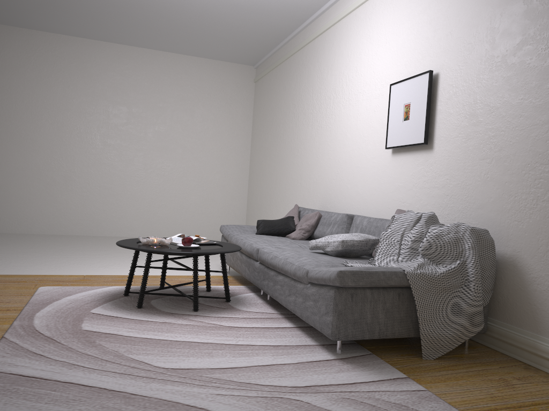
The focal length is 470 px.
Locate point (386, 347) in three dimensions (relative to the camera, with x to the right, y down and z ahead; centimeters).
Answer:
(56, 85, 287)

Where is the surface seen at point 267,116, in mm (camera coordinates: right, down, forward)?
(-436, -1491, 7887)

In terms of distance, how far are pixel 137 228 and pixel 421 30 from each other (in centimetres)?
591

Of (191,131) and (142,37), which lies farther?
(191,131)

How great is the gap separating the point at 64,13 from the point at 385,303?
630cm

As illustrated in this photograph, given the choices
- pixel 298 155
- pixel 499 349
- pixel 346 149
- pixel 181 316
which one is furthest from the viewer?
pixel 298 155

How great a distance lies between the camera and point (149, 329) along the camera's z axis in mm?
2866

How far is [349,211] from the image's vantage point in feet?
16.2

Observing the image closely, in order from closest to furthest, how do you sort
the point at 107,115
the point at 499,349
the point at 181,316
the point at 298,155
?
the point at 499,349
the point at 181,316
the point at 298,155
the point at 107,115

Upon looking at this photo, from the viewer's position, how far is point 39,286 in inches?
153

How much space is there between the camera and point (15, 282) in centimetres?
393

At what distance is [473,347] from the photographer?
299 cm

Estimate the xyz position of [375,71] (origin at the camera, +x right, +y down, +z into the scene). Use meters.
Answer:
(0.79, -1.31, 4.60)

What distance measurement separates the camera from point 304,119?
6295 millimetres

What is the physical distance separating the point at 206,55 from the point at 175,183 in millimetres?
2288

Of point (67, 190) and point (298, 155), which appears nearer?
point (298, 155)

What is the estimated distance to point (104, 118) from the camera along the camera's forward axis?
7.86 metres

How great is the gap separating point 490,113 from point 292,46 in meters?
4.34

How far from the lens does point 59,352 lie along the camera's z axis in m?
2.37

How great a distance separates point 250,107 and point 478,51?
19.3ft

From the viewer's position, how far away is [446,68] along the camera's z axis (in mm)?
3583

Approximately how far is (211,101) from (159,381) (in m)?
6.94

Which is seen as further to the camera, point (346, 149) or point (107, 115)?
point (107, 115)
